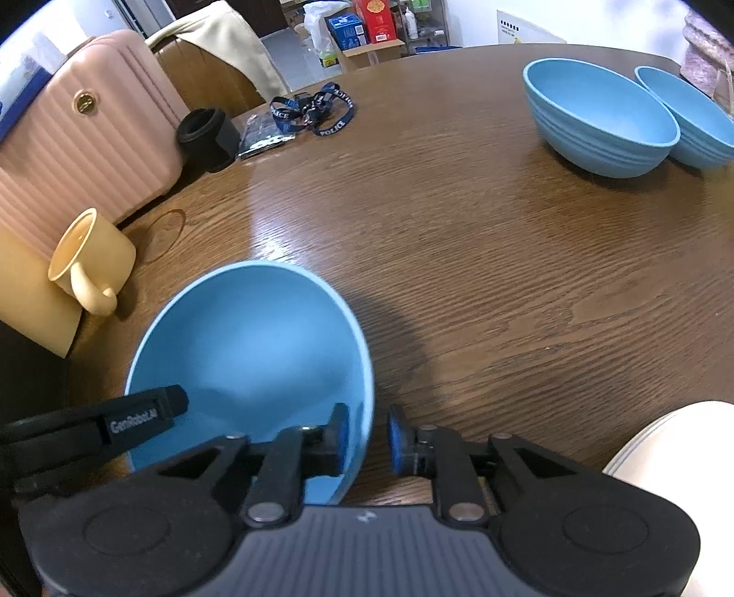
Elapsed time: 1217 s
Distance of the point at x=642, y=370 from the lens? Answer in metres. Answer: 0.171 m
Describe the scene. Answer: A black gripper reaches over a brown wood-grain table, with a blue bowl at its jaws and two more blue bowls at the far right. A yellow mug lies on its side at the left near a pink ribbed case, and part of a white round item shows at the lower right. Boxes and other items are in the background.
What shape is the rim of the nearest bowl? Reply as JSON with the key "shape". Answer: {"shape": "round"}
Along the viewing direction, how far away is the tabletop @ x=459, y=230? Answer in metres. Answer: 0.241 m
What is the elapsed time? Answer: 1217 s
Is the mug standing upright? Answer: No, it's on its side.
